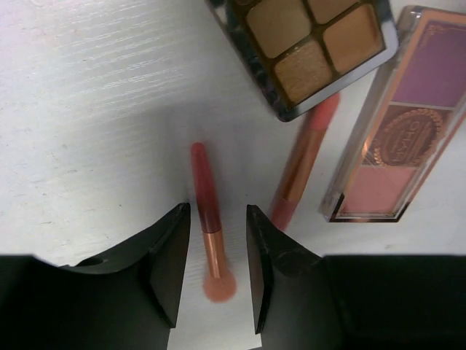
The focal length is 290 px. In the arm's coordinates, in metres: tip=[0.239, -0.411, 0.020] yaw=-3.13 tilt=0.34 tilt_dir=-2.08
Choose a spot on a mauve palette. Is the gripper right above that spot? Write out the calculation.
Mauve palette: at (413, 112)
Spot straight below the gripper: (217, 209)
Offset right in the picture ≈ 0.091 m
Offset up in the picture ≈ 0.050 m
Picture right, in the arm's axes = (cos(yaw), sin(yaw)) = (cos(-3.13), sin(-3.13)) = (-1.000, -0.012)
Picture up, in the arm's axes = (-sin(yaw), cos(yaw)) = (0.012, -1.000)
Move = offset right * picture right + offset up * picture up = 0.091 * (-1.000, -0.012) + 0.050 * (0.012, -1.000) = (-0.090, -0.051) m
Target = tip + move = (0.239, -0.411) + (-0.090, -0.051) = (0.149, -0.462) m
Length of the move = sqrt((-0.090)^2 + (-0.051)^2) = 0.103 m
Lined up (within 0.02 m)? 0.103 >= 0.02, so no
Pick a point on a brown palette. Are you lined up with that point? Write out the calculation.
Brown palette: at (309, 41)
Spot straight below the gripper: (217, 209)
Offset right in the picture ≈ 0.035 m
Offset up in the picture ≈ 0.081 m
Picture right, in the arm's axes = (cos(yaw), sin(yaw)) = (cos(-3.13), sin(-3.13)) = (-1.000, -0.012)
Picture up, in the arm's axes = (-sin(yaw), cos(yaw)) = (0.012, -1.000)
Move = offset right * picture right + offset up * picture up = 0.035 * (-1.000, -0.012) + 0.081 * (0.012, -1.000) = (-0.034, -0.081) m
Target = tip + move = (0.239, -0.411) + (-0.034, -0.081) = (0.205, -0.492) m
Length of the move = sqrt((-0.034)^2 + (-0.081)^2) = 0.088 m
Lined up (within 0.02 m)? 0.088 >= 0.02, so no
